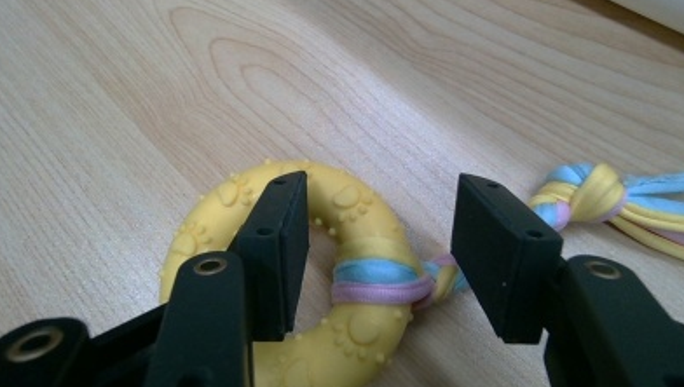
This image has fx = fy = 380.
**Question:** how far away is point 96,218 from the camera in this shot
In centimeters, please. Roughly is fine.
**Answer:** 13 centimeters, roughly.

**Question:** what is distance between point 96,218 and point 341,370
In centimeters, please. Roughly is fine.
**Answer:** I'd say 10 centimeters.

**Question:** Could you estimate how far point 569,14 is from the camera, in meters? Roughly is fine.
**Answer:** The camera is 0.15 meters from point 569,14.

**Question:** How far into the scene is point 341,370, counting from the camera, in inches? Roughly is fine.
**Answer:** Close to 4 inches.

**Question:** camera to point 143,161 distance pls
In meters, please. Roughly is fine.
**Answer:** About 0.14 meters.

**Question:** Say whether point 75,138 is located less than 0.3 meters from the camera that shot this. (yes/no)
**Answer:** Yes

